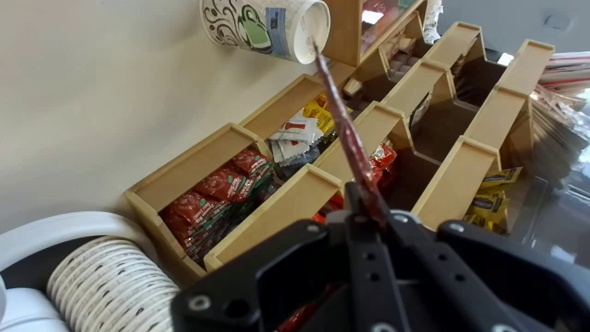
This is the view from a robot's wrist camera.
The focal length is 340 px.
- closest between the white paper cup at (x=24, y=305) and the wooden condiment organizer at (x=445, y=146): the white paper cup
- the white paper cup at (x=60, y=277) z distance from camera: 312 mm
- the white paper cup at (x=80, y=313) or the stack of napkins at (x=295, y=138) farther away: the stack of napkins
